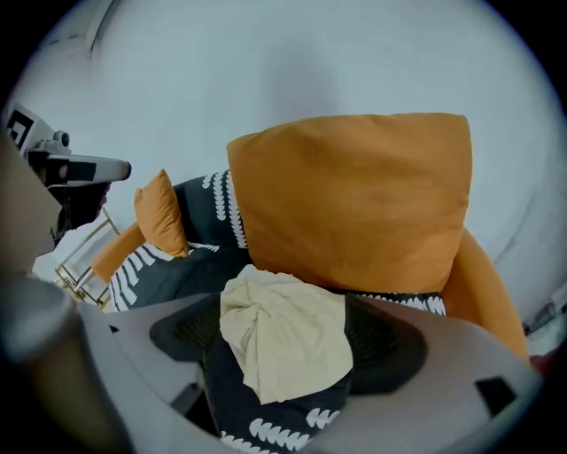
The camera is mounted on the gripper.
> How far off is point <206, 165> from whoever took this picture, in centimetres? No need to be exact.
48
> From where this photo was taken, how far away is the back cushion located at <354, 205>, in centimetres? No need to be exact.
19
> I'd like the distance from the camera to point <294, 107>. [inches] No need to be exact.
11
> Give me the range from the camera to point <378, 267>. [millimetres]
199
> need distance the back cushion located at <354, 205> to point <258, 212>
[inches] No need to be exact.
7
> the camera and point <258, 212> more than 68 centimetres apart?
No
